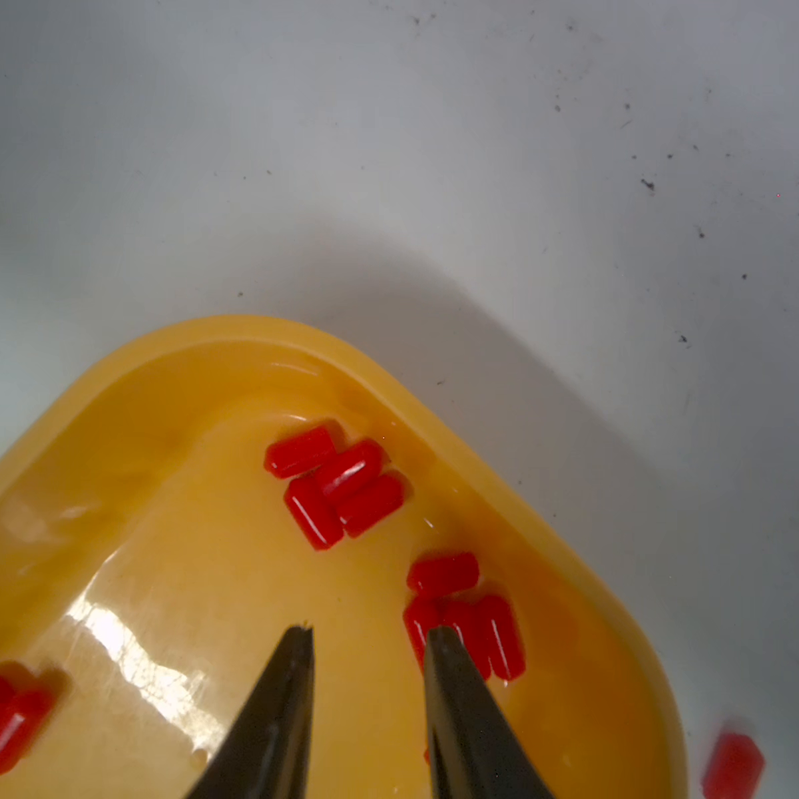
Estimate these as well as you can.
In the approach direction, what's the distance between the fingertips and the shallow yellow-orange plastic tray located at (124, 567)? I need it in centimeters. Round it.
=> 5
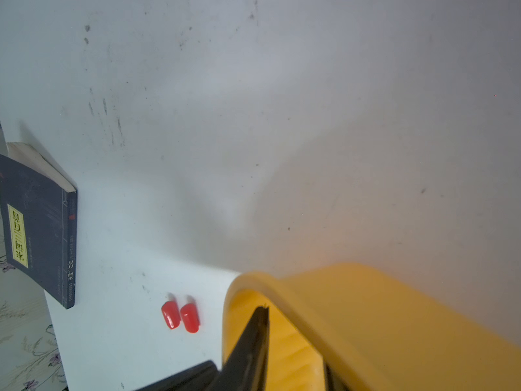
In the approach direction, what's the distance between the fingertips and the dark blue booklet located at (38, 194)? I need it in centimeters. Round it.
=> 16
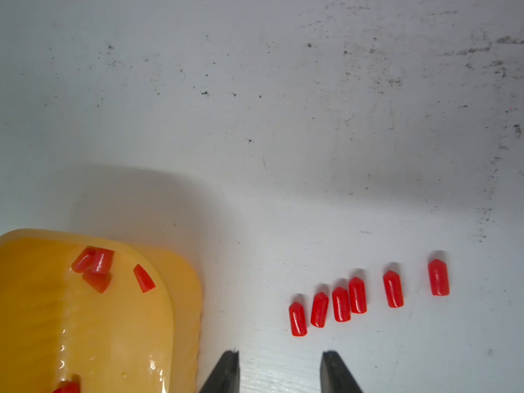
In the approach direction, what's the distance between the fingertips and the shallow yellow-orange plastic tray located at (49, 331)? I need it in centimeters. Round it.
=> 10
